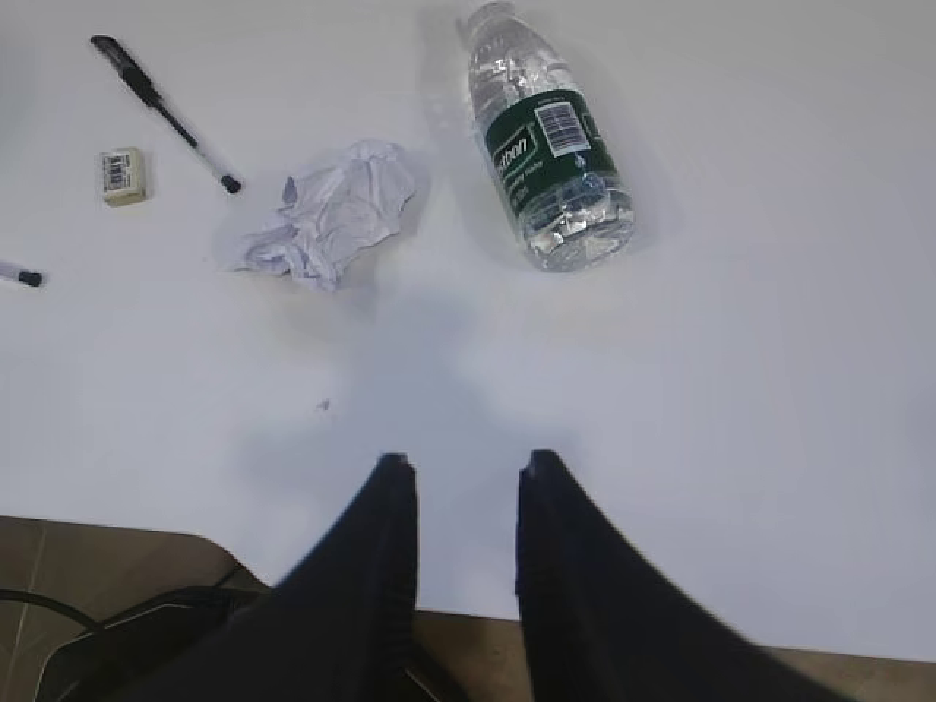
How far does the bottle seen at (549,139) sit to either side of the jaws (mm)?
right 50 mm
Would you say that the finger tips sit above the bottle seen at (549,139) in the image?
no
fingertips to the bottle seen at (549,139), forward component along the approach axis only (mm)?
approximately 282 mm
